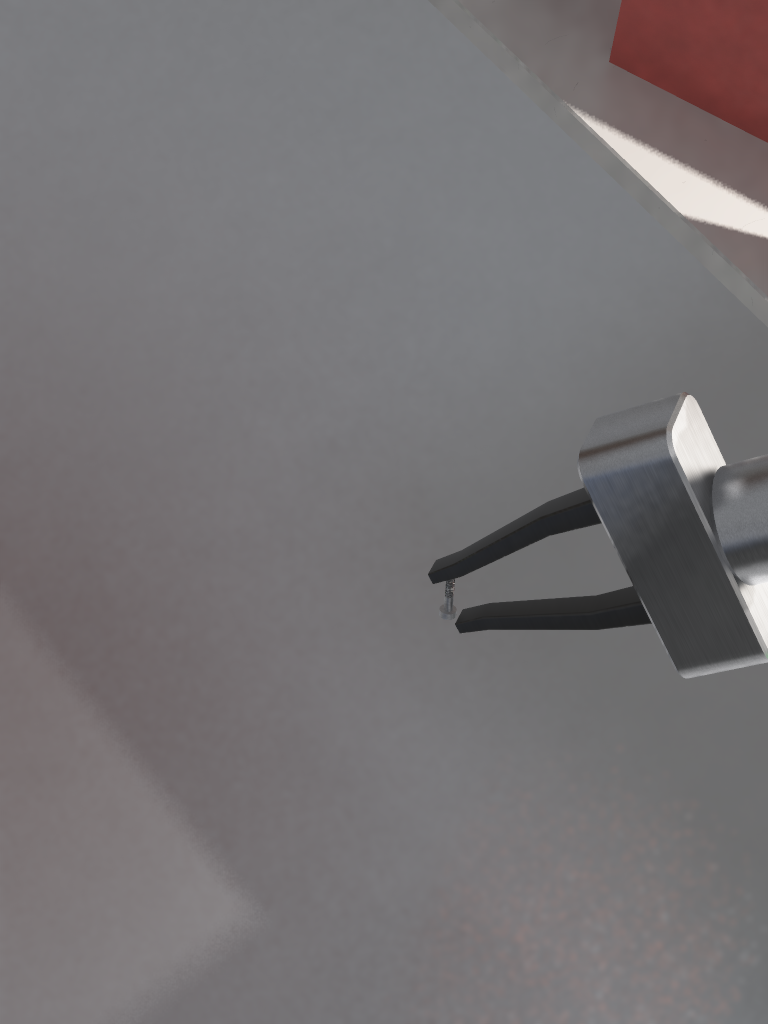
Pixel (44, 582) vs the bolt located at (448, 607): is the first one farther from the camera? (Y/N) Y
Which is nearer in depth, pixel (433, 721) or pixel (763, 135)? pixel (763, 135)
What's the z-distance of pixel (615, 567) from the camera? 1.92 meters
Depth estimate for pixel (188, 542), please. 1.92 meters
how far between pixel (44, 582) and the bolt located at (448, 607) 1.00 meters
